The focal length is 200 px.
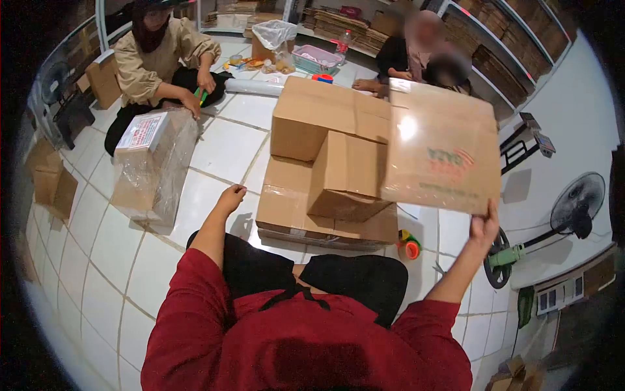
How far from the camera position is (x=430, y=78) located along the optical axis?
1.027 meters

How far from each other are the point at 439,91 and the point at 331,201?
15.27 inches

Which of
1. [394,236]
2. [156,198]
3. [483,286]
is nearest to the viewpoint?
[156,198]

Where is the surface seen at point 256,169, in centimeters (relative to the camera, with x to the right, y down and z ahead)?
(-25.1, -10.8, 77.2)

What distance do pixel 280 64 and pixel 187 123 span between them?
2.527 ft

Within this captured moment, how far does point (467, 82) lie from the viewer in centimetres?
114.8

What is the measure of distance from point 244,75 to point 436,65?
129.7 cm

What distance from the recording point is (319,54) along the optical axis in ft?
3.753

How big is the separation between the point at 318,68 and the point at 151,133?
105.8 centimetres

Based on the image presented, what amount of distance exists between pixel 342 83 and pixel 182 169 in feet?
3.549

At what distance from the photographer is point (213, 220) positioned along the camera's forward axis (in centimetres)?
40.9

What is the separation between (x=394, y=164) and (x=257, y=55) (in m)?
1.190

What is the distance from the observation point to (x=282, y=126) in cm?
50.2

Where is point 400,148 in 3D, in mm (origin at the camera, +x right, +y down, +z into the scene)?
(158, -93, 365)

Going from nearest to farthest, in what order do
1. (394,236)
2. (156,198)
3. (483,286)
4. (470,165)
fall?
1. (470,165)
2. (156,198)
3. (394,236)
4. (483,286)

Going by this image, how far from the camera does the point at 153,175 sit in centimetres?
43.9

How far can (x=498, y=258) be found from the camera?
2.691ft

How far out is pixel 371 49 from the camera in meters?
1.122

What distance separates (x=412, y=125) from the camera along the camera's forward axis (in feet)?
1.197

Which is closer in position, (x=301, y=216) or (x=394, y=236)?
(x=301, y=216)

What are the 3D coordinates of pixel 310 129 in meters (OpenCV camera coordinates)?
(-0.023, -0.177, 0.516)

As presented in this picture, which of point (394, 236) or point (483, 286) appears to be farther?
point (483, 286)

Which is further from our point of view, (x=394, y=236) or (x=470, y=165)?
(x=394, y=236)
